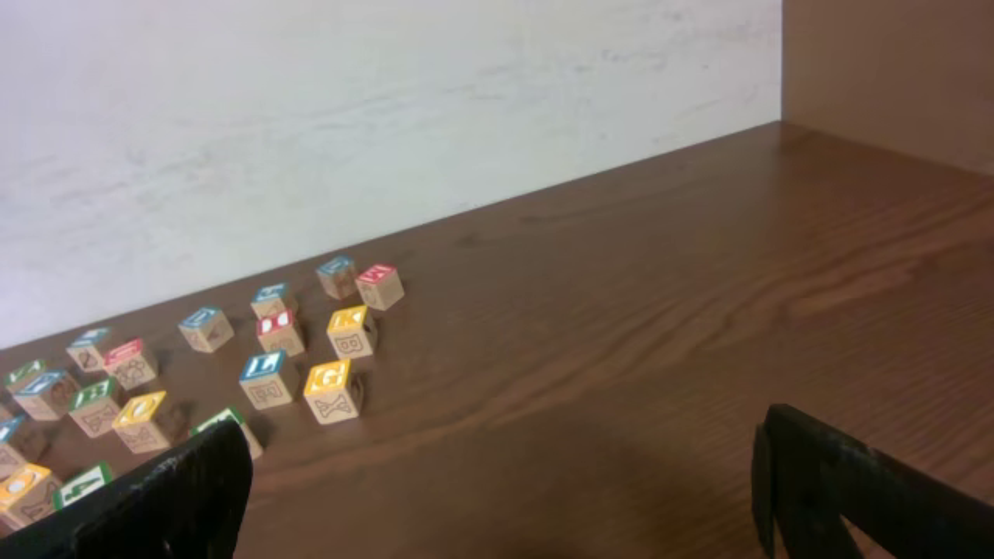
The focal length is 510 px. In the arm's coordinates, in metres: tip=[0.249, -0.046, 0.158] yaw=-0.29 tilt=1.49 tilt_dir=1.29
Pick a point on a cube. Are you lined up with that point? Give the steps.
Cube: pixel (350, 325)
Where the gripper would land if it went straight down: below the image
Offset right in the image: about -0.145 m
Offset up in the image: about 0.268 m
Image right, in the arm's axes = (cos(yaw), sin(yaw)) = (cos(-0.29), sin(-0.29)) = (0.958, -0.286)
Image up, in the arm's axes = (-sin(yaw), cos(yaw)) = (0.286, 0.958)
Move = offset right * image right + offset up * image up = -0.145 * (0.958, -0.286) + 0.268 * (0.286, 0.958) = (-0.062, 0.298) m
Target = tip + move = (0.249, -0.046) + (-0.062, 0.298) = (0.187, 0.252) m
Length of the move = sqrt((-0.062)^2 + 0.298^2) = 0.304 m
Lined up (within 0.02 m)? 0.304 >= 0.02, so no
